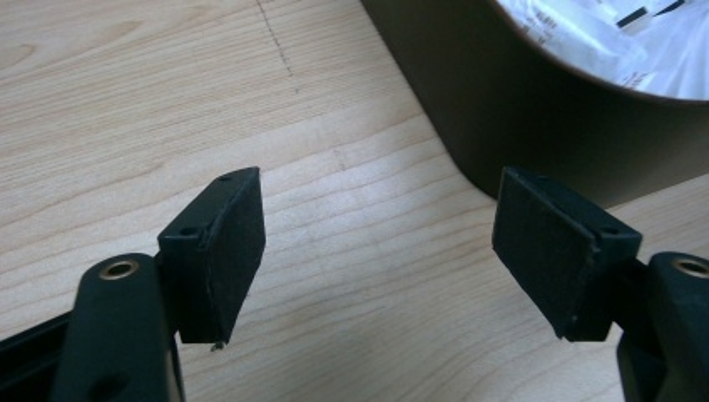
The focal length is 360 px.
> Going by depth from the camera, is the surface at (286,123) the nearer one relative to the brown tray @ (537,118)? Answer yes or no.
No
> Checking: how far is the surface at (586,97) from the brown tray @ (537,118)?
1.5cm
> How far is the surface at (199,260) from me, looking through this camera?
7.0cm
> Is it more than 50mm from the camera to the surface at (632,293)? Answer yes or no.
Yes
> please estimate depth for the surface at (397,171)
14.8cm
